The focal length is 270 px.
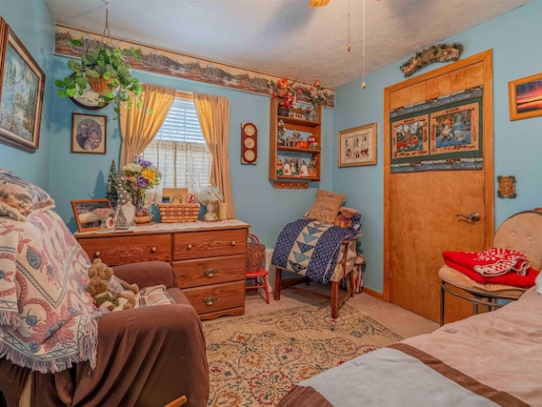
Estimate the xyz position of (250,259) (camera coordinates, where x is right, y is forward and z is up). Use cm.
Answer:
(-22, 290, -61)

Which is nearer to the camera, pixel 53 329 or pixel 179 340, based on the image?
pixel 53 329

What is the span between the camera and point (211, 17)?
86.7 inches

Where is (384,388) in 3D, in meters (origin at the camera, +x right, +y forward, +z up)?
(0.28, 0.67, -0.46)

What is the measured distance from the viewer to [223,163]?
3056 mm

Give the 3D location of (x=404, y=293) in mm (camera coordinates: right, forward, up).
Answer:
(1425, 2872, -957)

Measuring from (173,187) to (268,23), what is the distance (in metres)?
1.81

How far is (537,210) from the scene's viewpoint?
182cm

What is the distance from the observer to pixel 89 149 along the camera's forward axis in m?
2.52

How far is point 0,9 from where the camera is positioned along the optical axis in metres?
1.33

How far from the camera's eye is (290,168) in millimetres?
3535

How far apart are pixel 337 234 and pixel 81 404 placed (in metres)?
2.24

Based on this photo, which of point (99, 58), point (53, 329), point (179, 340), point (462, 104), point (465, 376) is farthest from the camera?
point (462, 104)

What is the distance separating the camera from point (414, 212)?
2791 millimetres

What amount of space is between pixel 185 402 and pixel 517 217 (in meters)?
2.34

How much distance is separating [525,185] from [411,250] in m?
1.10

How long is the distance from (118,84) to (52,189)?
1204mm

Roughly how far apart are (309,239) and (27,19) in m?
2.73

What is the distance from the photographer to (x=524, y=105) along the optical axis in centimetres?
203

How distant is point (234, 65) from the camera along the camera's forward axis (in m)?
3.10

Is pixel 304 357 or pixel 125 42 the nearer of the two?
pixel 304 357

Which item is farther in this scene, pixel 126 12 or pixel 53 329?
pixel 126 12

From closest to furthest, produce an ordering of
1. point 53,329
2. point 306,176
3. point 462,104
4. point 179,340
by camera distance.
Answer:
point 53,329 < point 179,340 < point 462,104 < point 306,176
